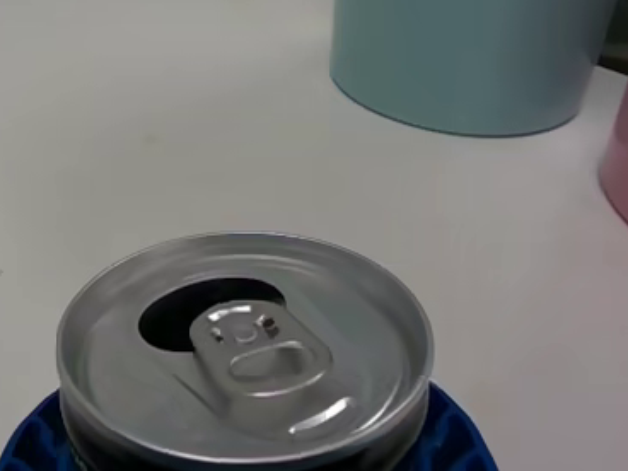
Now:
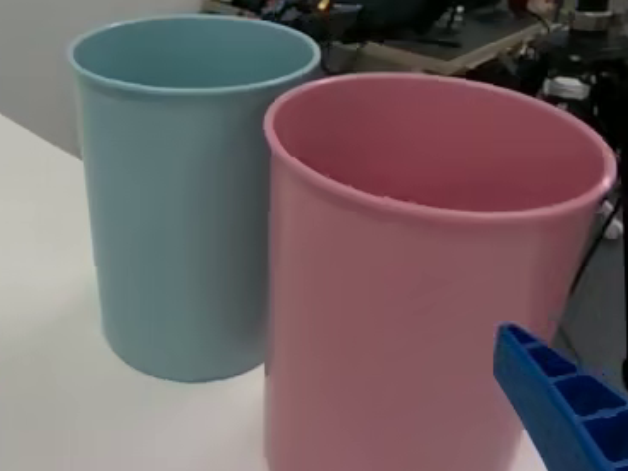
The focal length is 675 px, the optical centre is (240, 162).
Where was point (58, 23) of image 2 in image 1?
out of view
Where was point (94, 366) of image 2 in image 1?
[340, 117]
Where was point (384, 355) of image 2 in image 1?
out of view
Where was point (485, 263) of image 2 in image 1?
out of view
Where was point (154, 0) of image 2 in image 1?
out of view
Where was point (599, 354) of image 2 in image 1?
out of view
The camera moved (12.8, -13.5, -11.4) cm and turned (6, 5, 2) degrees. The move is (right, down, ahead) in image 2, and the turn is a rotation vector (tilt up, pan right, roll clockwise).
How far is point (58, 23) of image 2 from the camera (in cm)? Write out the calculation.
Same point in image 1: out of view, so can't triangulate
Estimated depth ≈ 164.7 cm
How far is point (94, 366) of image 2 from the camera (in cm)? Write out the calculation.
Same point in image 1: (340, 117)
Lens distortion: small
Corrected for the turn = (340, 117) rotated by (-6, -5, -2) degrees = (280, 185)
Disparity in x = 280 - 94 = 186 px
Pixels from centre = 280 - 240 = 40 px
Depth = (focal length × move right - pixels from centre × move ahead) / disparity = (675 × 12.8 - 40 × (-11.4)) / 186 = (8640 - (-456)) / 186 = 9096 / 186 = 48.9 cm
